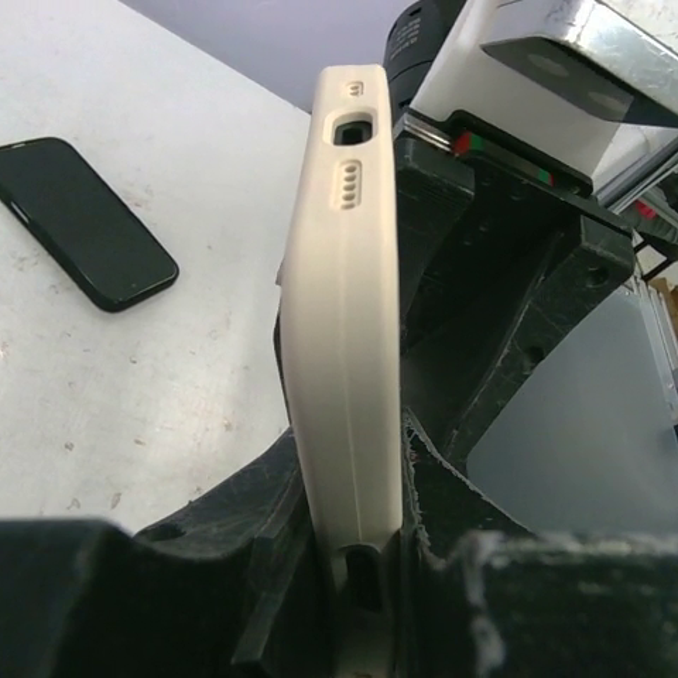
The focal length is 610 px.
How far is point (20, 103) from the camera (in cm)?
49.2
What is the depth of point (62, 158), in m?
0.475
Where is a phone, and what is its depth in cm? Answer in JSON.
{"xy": [36, 173], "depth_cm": 45.4}
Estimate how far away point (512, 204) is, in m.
0.173
